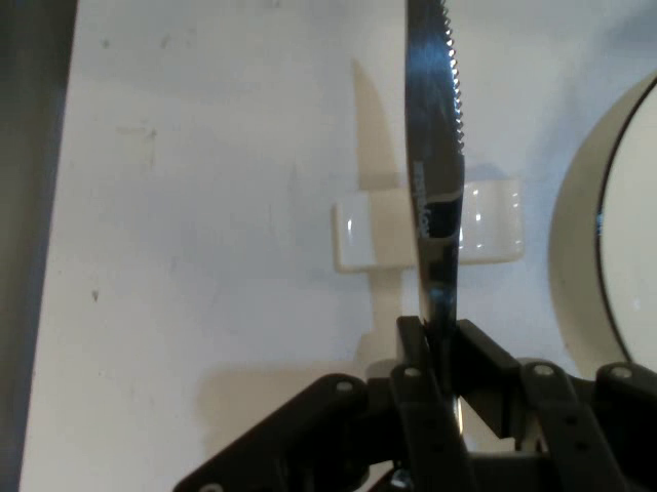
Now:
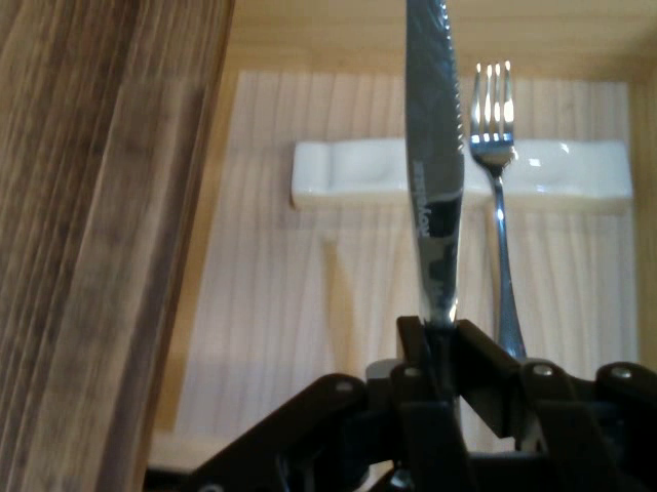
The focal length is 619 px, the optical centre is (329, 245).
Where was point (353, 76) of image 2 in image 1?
out of view
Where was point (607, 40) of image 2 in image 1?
out of view
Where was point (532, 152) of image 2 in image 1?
out of view
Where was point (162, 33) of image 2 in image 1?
out of view
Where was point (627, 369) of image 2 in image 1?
on the gripper
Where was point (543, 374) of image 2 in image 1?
on the gripper
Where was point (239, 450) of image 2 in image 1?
on the gripper
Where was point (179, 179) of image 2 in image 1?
out of view
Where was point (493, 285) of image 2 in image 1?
out of view
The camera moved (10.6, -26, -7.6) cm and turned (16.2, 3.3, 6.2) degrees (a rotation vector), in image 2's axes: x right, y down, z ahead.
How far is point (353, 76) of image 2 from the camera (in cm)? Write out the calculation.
In image 1: out of view, so can't triangulate
Estimated depth: about 45.0 cm
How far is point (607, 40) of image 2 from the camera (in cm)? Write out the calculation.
In image 1: out of view, so can't triangulate
Estimated depth: about 38.9 cm
